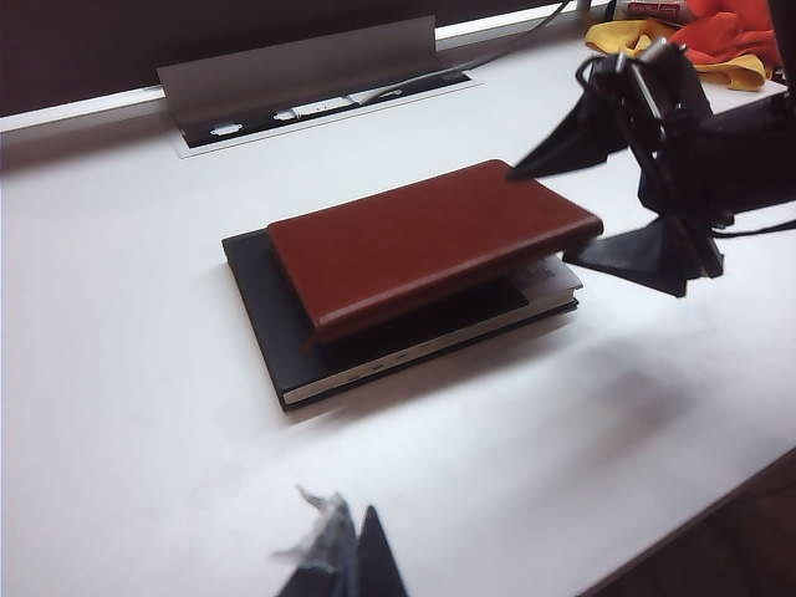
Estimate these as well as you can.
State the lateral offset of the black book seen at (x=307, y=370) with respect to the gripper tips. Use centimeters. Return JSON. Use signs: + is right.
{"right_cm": -6.1}

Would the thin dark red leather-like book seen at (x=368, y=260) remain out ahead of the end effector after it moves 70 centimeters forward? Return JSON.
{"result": false}

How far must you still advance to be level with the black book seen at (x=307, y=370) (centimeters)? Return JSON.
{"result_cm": 24.2}

